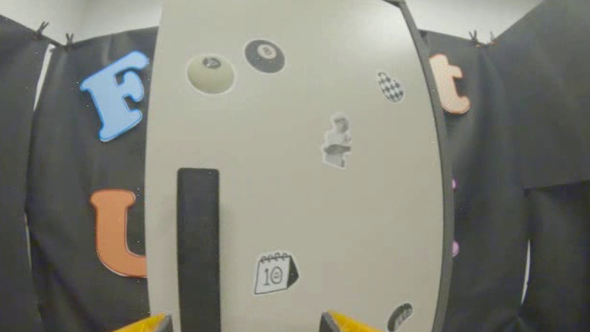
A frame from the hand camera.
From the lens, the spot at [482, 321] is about 794 millimetres away.
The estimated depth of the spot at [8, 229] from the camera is 603 millimetres.
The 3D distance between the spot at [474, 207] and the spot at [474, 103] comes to 422 millimetres.
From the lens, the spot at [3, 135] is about 624 millimetres away.
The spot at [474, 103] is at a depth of 964 millimetres.
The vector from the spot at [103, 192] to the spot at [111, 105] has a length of 332 millimetres.
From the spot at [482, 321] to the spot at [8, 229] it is 1629 millimetres.
